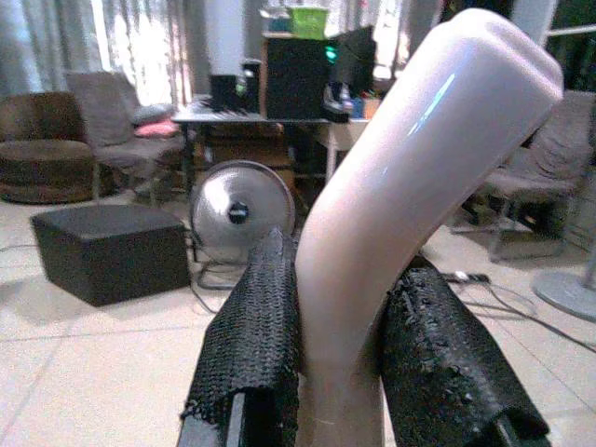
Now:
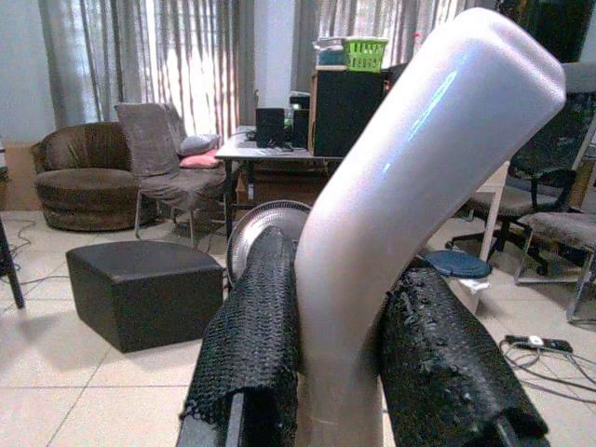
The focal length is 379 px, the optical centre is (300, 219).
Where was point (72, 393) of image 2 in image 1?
[49, 343]
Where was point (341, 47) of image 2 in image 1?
[288, 15]
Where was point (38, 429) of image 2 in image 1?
[24, 372]
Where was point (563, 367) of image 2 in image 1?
[482, 294]
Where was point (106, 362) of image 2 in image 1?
[80, 316]
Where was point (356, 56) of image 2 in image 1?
[302, 24]
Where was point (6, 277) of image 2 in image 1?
out of view
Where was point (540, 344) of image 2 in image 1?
[465, 278]
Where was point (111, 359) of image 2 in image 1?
[84, 313]
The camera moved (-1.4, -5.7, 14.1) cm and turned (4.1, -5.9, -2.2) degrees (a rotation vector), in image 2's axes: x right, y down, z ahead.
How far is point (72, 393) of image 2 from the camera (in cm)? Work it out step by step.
Match in image 1: (49, 343)
Lens distortion: small
With the camera's turn undone = (49, 343) rotated by (-4.1, 5.9, 2.2) degrees = (92, 356)
Parallax in y = 356 - 393 = -37 px
Pixels from centre = 356 - 219 = 137 px
Depth = (focal length * move down - pixels from centre * move ahead) / parallax = (379 * (-5.7) - 137 * 14.1) / (-37) = (-2160.3 - 1931.7) / (-37) = -4092 / (-37) = 110.6 cm
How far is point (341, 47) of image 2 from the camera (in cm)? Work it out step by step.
Match in image 1: (288, 15)
Lens distortion: small
With the camera's turn undone = (288, 15) rotated by (-4.1, 5.9, 2.2) degrees = (334, 49)
Parallax in x = 334 - 341 = -7 px, too small to triangulate
Depth by eye: about 137.0 cm
